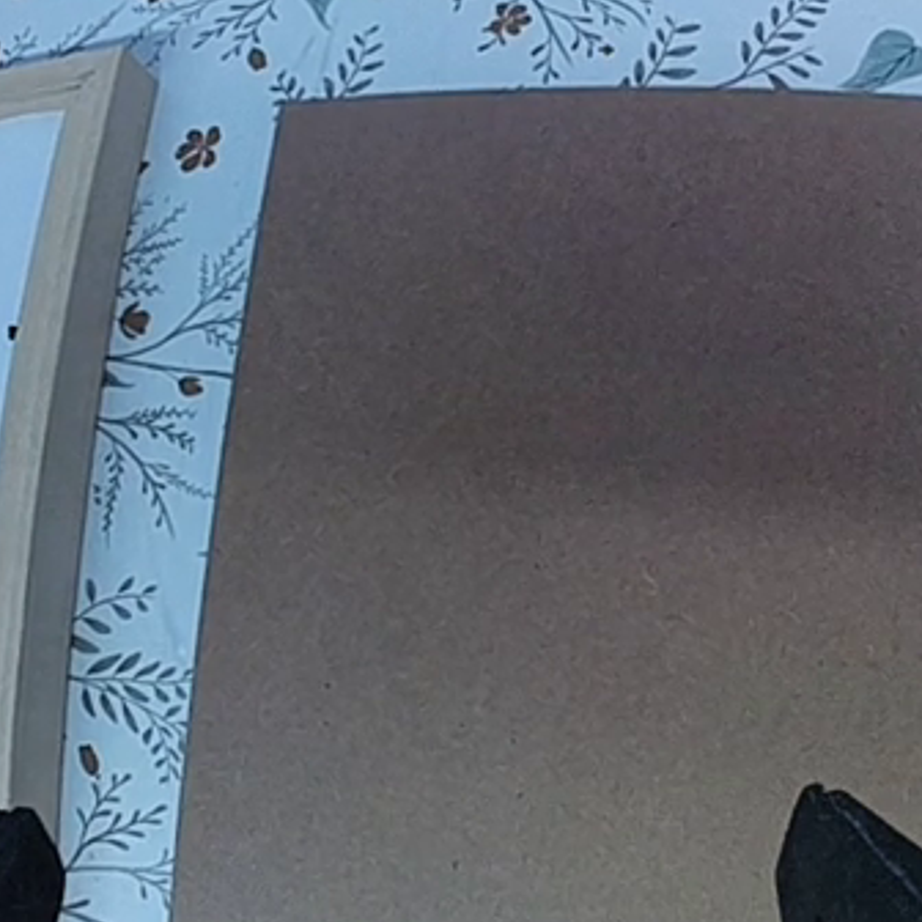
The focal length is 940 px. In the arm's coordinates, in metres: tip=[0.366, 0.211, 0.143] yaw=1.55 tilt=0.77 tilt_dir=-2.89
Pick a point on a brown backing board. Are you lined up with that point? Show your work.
Brown backing board: at (709, 454)
Spot straight below the gripper: (553, 748)
Gap right in the picture ≈ 0.044 m
Gap up in the picture ≈ 0.070 m
Picture right, in the arm's axes = (cos(yaw), sin(yaw)) = (cos(1.55), sin(1.55)) = (0.021, 1.000)
Picture up, in the arm's axes = (-sin(yaw), cos(yaw)) = (-1.000, 0.021)
Move = gap right * picture right + gap up * picture up = 0.044 * (0.021, 1.000) + 0.070 * (-1.000, 0.021) = (-0.069, 0.045) m
Target = tip + move = (0.366, 0.211) + (-0.069, 0.045) = (0.297, 0.256) m
Distance to move = sqrt((-0.069)^2 + 0.045^2) = 0.082 m
Lined up (within 0.02 m)? 0.082 >= 0.02, so no
